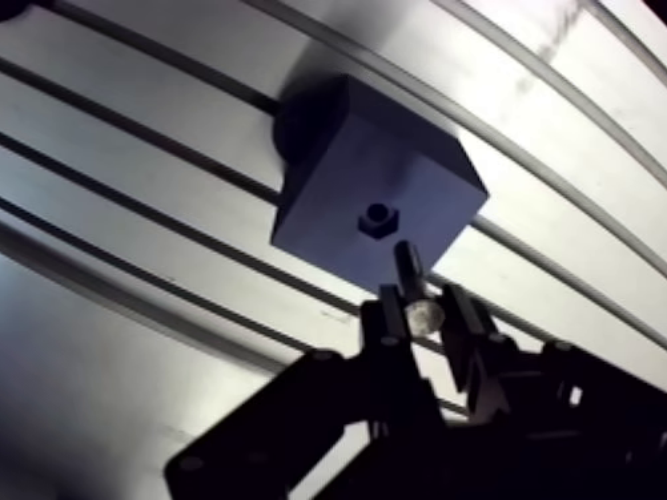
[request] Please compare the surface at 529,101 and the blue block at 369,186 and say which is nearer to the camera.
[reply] the blue block at 369,186
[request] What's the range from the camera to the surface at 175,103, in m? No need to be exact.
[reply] 0.27 meters
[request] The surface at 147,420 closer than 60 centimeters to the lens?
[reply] yes
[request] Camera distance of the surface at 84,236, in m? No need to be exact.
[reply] 0.32 meters
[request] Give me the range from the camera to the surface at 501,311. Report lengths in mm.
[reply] 360 millimeters
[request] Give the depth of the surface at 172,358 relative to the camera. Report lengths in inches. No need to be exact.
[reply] 14 inches
